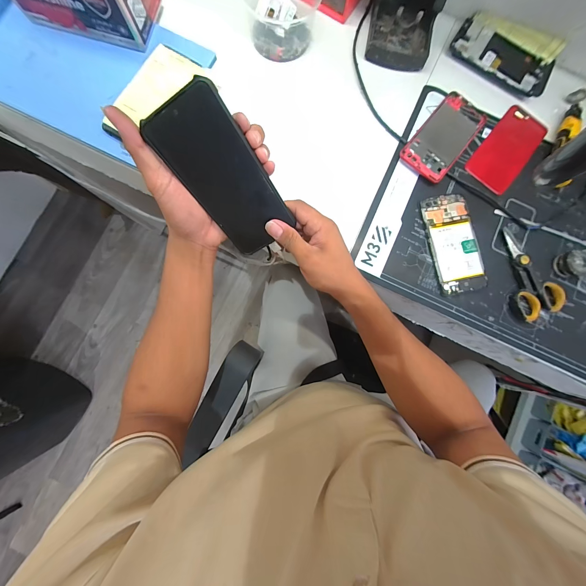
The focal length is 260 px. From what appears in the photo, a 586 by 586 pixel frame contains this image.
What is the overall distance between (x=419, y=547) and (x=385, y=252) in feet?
1.043

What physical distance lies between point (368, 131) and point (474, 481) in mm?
461

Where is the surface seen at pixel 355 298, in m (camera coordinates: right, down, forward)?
(0.077, 0.007, 0.314)

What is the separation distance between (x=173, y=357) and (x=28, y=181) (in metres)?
1.288

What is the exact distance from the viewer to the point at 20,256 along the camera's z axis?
1.083 meters

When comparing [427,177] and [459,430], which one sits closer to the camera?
[459,430]

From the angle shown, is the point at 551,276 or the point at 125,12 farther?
the point at 551,276

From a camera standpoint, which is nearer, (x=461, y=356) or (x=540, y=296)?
(x=540, y=296)

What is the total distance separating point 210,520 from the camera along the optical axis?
184 millimetres

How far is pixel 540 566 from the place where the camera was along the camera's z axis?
0.533 ft

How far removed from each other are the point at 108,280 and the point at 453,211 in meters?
1.303

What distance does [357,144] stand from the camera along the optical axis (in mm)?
411

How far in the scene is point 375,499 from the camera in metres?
0.193

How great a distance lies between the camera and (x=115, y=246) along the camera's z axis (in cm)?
114.1

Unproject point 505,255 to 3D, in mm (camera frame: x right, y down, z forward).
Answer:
(323, -58, 391)

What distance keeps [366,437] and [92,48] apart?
664mm

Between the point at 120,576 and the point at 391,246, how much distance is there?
1.360 ft

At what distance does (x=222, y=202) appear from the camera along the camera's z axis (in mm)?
284

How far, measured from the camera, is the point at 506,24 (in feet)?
1.320

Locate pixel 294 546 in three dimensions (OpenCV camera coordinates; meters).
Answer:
(0.001, 0.158, 0.161)

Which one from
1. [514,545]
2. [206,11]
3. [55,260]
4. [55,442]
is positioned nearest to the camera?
[514,545]

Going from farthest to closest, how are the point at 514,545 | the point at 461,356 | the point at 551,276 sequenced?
the point at 461,356 → the point at 551,276 → the point at 514,545

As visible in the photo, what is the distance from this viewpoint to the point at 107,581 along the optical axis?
0.147 m
